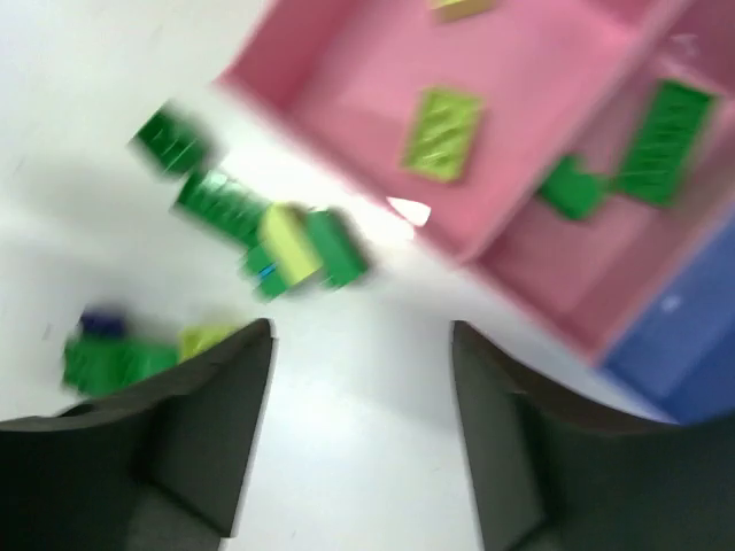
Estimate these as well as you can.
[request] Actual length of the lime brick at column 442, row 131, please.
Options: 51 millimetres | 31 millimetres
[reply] 51 millimetres
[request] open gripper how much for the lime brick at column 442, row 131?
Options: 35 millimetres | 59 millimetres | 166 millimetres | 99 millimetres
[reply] 35 millimetres
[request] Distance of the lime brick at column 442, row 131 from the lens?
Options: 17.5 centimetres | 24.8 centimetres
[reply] 24.8 centimetres
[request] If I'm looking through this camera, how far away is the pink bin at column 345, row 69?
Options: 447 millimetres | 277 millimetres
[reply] 277 millimetres
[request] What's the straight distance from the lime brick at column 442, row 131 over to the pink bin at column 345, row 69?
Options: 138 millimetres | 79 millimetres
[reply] 79 millimetres
